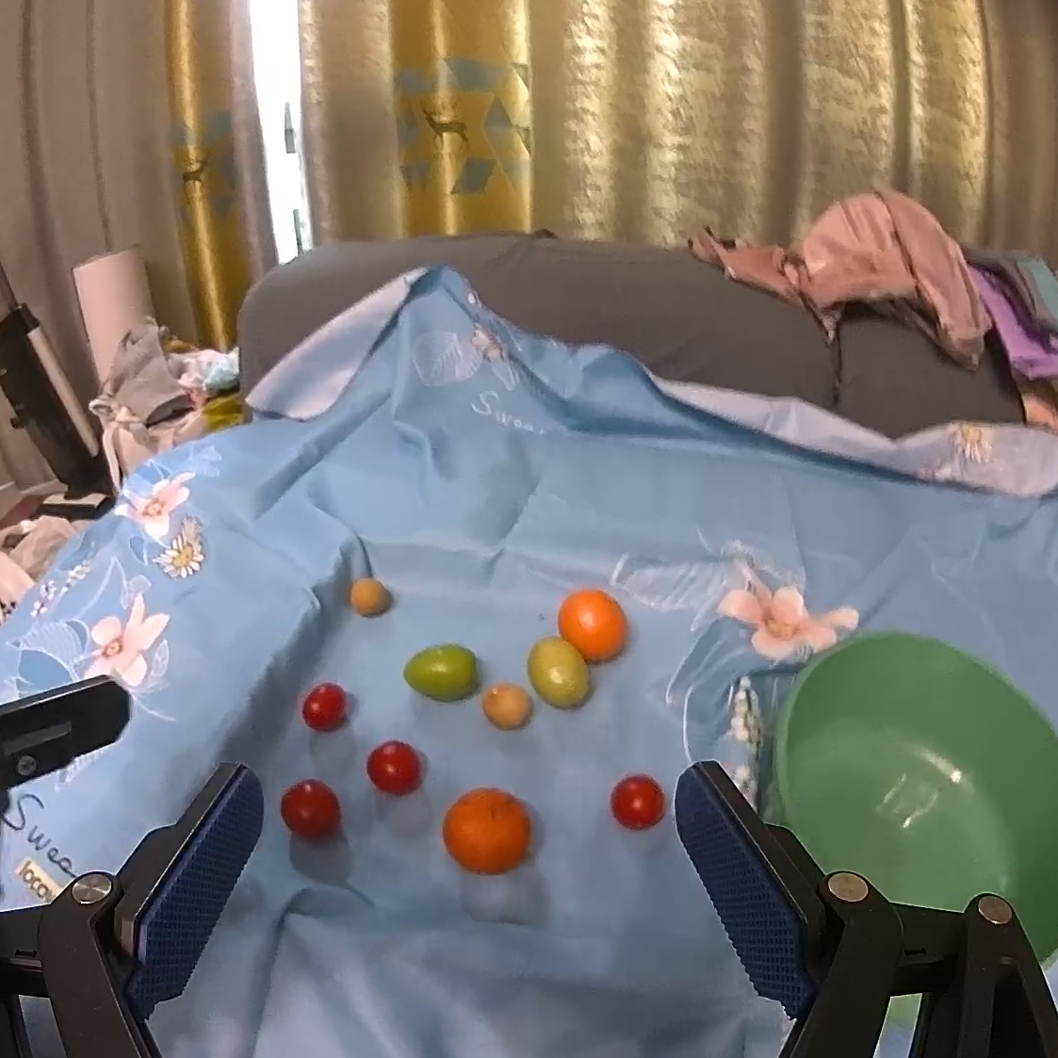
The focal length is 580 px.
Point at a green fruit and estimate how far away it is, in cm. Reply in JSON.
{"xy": [442, 675], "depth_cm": 33.8}
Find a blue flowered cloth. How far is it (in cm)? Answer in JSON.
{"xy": [384, 1018], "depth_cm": 18.6}
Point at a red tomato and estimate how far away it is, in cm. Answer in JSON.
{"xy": [312, 810], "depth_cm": 27.0}
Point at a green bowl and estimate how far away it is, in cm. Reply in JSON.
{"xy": [924, 776], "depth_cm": 26.0}
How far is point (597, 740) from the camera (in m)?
0.320
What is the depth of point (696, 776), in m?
0.104
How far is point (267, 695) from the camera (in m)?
0.326
